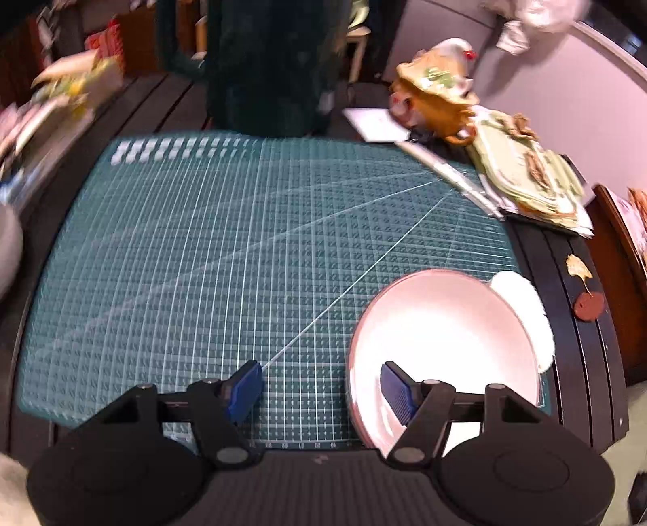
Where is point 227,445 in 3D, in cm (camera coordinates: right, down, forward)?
(-2.3, 3.3, 6.4)

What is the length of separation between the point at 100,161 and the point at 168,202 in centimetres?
12.6

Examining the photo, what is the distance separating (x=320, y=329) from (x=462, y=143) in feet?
0.99

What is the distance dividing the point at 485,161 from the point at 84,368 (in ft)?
1.45

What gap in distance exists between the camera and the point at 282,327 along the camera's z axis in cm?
19.2

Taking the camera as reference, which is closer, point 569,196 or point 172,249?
point 172,249

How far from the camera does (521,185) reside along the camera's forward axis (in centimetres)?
29.2

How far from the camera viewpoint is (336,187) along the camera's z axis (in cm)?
25.3

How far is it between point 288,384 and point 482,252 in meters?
0.20

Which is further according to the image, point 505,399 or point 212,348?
point 212,348

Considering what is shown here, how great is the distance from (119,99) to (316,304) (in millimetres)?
421

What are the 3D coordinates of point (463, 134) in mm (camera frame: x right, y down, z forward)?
(176, -218, 320)

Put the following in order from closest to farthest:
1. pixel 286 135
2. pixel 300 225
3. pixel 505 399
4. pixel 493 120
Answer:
1. pixel 505 399
2. pixel 300 225
3. pixel 286 135
4. pixel 493 120

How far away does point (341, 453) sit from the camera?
6.2 cm

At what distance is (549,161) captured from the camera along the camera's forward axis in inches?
12.53

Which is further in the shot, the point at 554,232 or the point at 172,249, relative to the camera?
the point at 554,232

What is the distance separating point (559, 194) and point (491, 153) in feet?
0.36

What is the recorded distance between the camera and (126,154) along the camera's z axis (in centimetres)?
23.7

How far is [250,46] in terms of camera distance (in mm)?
195

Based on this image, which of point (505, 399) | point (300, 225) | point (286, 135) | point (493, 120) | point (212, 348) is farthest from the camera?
point (493, 120)

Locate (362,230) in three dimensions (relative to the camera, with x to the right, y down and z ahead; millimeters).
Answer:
(28, -59, 236)

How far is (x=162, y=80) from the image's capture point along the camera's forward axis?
1.043ft

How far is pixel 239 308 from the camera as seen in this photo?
192mm
